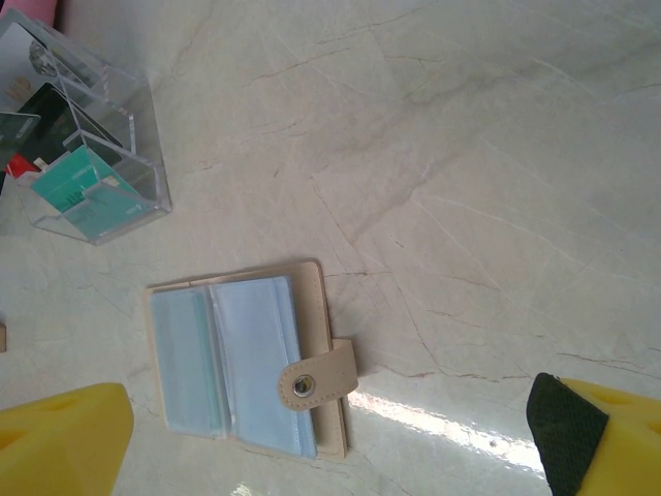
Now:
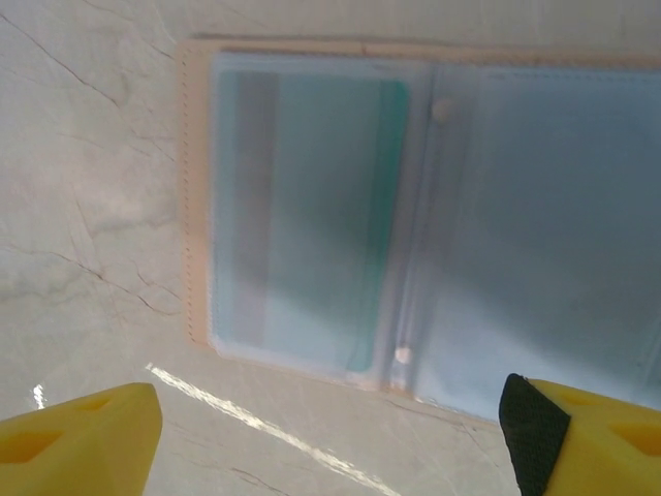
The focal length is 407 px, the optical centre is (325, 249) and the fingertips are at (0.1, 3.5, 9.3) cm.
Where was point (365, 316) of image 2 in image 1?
[211, 400]
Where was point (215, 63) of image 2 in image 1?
[149, 298]
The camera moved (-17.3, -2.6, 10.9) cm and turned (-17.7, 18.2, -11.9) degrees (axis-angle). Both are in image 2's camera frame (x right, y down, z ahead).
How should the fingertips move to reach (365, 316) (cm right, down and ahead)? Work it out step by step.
In image 1: (211, 400)
Lens distortion: small
Corrected for the turn = (211, 400) rotated by (17.7, -18.2, 11.9) degrees = (44, 237)
Parallax in x = 44 - 365 = -321 px
Pixels from centre = 44 - 325 = -281 px
Depth = (focal length * move right - pixels from centre * move ahead) / parallax = (407 * (-17.3) - (-281) * 10.9) / (-321) = (-7041.1 - (-3062.9)) / (-321) = -3978.2 / (-321) = 12.4 cm
Right of the camera = (x - centre x) * depth / focal length = (365 - 325) * 12.4 / 407 = 1.2 cm
Down from the camera = (y - centre y) * depth / focal length = (316 - 249) * 12.4 / 407 = 2.0 cm
Offset = (right, down, depth) - fingertips = (1.2, 2.0, 12.4) - (0.1, 3.5, 9.3) = (1.1, -1.5, 3.1) cm
Between the fingers? no
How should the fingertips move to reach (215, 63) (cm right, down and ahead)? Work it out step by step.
In image 1: (149, 298)
Lens distortion: small
Corrected for the turn = (149, 298) rotated by (17.7, -18.2, 11.9) degrees = (-38, 104)
Parallax in x = -38 - 215 = -253 px
Pixels from centre = -38 - 325 = -363 px
Depth = (focal length * move right - pixels from centre * move ahead) / parallax = (407 * (-17.3) - (-363) * 10.9) / (-253) = (-7041.1 - (-3956.7)) / (-253) = -3084.4 / (-253) = 12.2 cm
Right of the camera = (x - centre x) * depth / focal length = (215 - 325) * 12.2 / 407 = -3.3 cm
Down from the camera = (y - centre y) * depth / focal length = (63 - 249) * 12.2 / 407 = -5.6 cm
Offset = (right, down, depth) - fingertips = (-3.3, -5.6, 12.2) - (0.1, 3.5, 9.3) = (-3.4, -9.1, 2.9) cm
Between the fingers? no
